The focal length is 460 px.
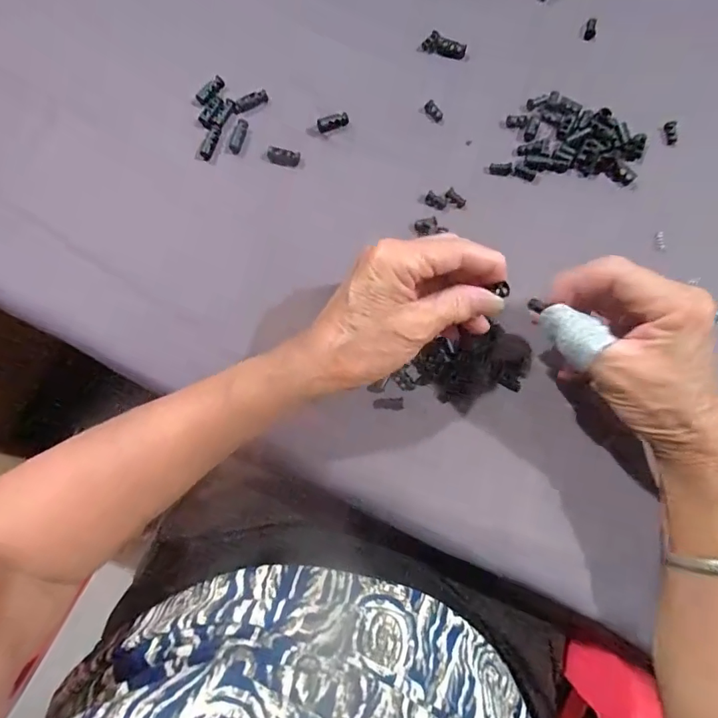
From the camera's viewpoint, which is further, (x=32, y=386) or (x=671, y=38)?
(x=32, y=386)

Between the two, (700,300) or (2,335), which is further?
(2,335)

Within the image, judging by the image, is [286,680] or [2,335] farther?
[2,335]

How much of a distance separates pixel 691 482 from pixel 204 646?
291 millimetres

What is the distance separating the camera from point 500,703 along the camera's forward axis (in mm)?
285

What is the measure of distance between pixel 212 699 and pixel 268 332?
0.216 metres

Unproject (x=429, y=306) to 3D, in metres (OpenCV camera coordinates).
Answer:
(0.040, -0.030, 0.260)

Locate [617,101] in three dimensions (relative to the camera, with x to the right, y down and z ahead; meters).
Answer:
(0.264, -0.264, 0.470)

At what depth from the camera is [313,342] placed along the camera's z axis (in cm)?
25.2

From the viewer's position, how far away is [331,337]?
0.248m

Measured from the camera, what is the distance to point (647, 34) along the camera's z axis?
1.463 ft

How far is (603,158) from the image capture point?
0.349 m

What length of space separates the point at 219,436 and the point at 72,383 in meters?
0.735

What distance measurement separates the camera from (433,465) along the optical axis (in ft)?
1.012

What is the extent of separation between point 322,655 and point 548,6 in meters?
0.586

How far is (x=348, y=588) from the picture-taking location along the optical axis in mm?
292

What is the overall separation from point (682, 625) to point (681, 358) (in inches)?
6.34

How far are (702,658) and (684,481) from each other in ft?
0.336

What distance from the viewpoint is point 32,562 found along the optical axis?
0.248m

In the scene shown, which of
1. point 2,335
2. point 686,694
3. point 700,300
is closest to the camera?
point 700,300

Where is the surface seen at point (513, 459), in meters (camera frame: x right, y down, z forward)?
(0.105, 0.068, 0.311)

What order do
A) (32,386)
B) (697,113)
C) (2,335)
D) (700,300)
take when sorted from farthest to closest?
(32,386), (2,335), (697,113), (700,300)

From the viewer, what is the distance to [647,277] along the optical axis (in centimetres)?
24.0
